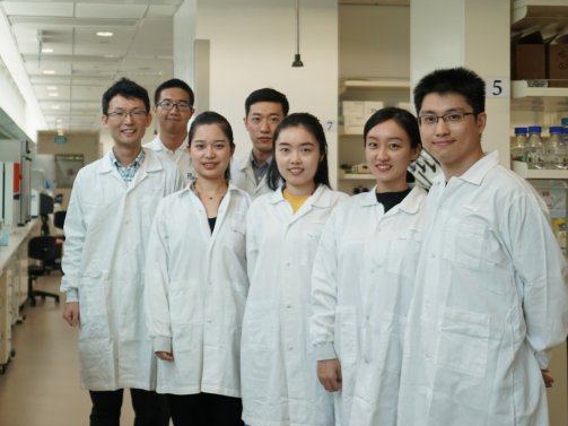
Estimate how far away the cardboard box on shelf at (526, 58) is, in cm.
350.6
